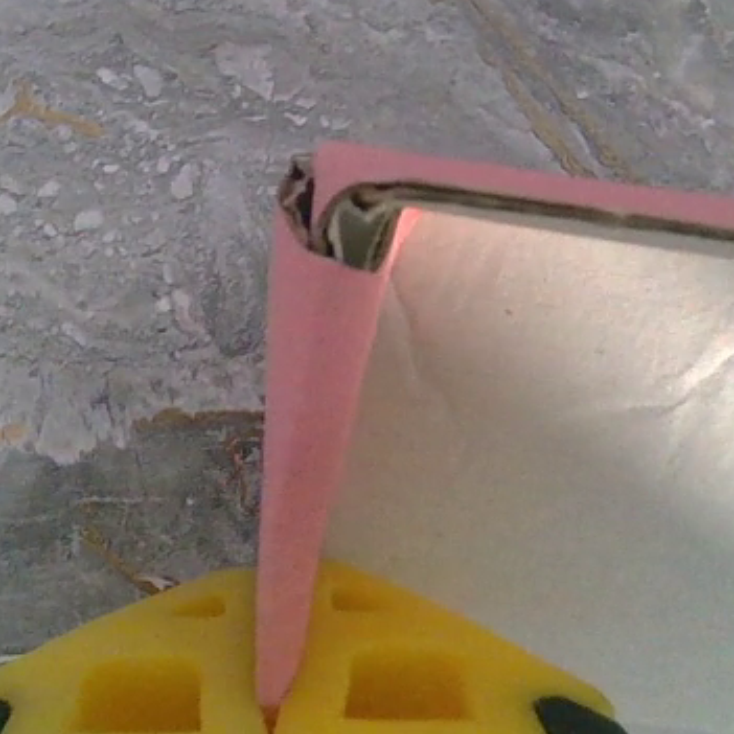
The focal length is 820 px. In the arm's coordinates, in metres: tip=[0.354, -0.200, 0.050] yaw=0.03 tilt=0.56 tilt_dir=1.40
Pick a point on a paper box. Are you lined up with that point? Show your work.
Paper box: pixel (599, 431)
Where the gripper would land: (238, 554)
Offset right in the picture ≈ 0.054 m
Offset up in the picture ≈ 0.018 m
Picture right, in the arm's axes = (cos(yaw), sin(yaw)) = (cos(0.03), sin(0.03)) = (1.000, 0.030)
Picture up, in the arm's axes = (-sin(yaw), cos(yaw)) = (-0.030, 1.000)
Move = offset right × picture right + offset up × picture up = 0.054 × (1.000, 0.030) + 0.018 × (-0.030, 1.000) = (0.053, 0.020) m
New position = tip + move = (0.354, -0.200) + (0.053, 0.020) = (0.407, -0.180) m
Distance to move = √(0.053² + 0.020²) = 0.057 m
Lined up (within 0.02 m)? 0.057 ≥ 0.02, so no
